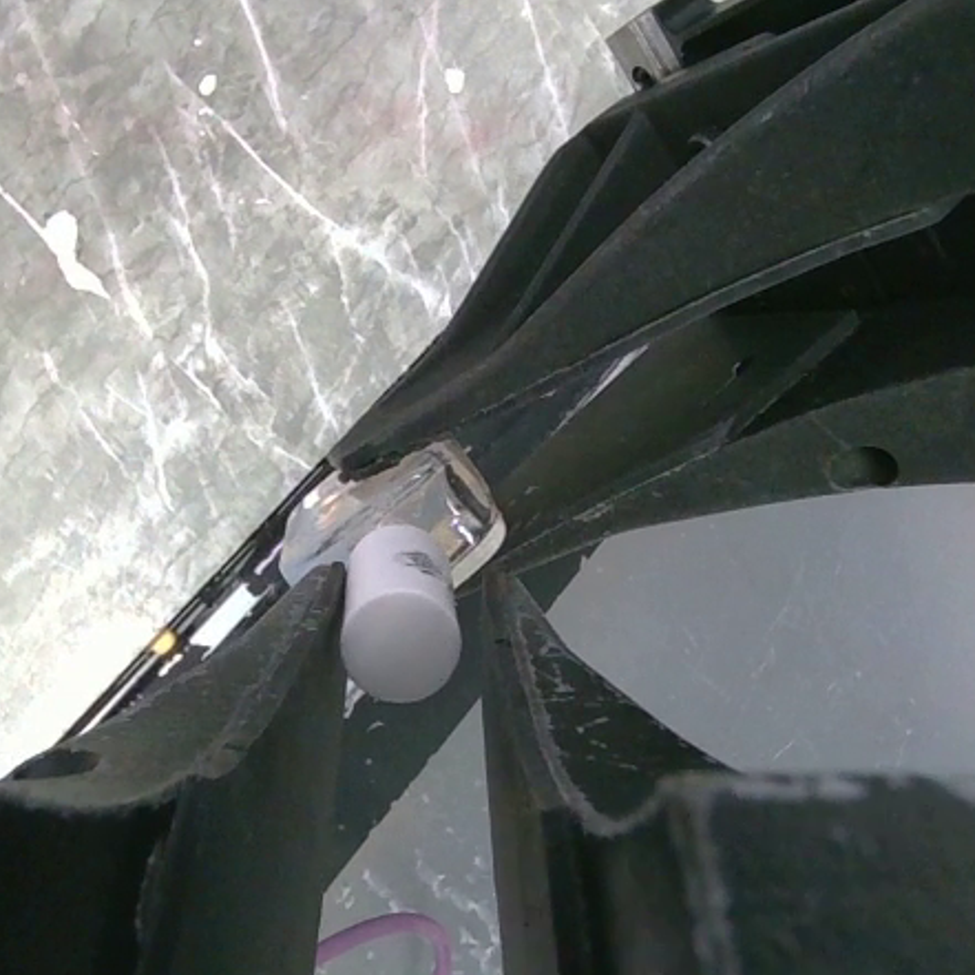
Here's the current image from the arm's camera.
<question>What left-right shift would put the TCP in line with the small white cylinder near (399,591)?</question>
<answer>Left 0.001 metres.</answer>
